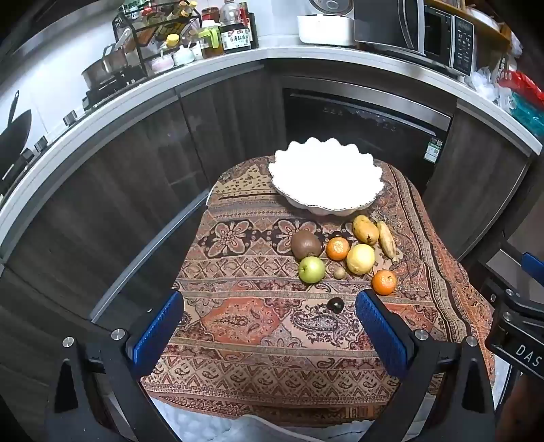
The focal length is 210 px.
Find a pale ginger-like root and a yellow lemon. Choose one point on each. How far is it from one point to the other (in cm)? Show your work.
Pale ginger-like root: pixel (386, 240), depth ≈ 38.2 cm
Yellow lemon: pixel (360, 258), depth ≈ 34.1 cm
Offset in the image plane ≈ 8.5 cm
Depth offset = 38.2 − 34.1 = 4.1 cm
Total distance = √(offset in the image plane² + depth offset²) = √(8.5² + 4.1²) = 9.4 cm
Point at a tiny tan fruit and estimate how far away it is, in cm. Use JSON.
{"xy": [339, 272], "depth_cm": 36.0}
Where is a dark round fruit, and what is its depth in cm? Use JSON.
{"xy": [335, 305], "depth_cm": 32.2}
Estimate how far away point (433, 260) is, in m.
0.35
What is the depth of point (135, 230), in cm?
47.4
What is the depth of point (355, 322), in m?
0.31
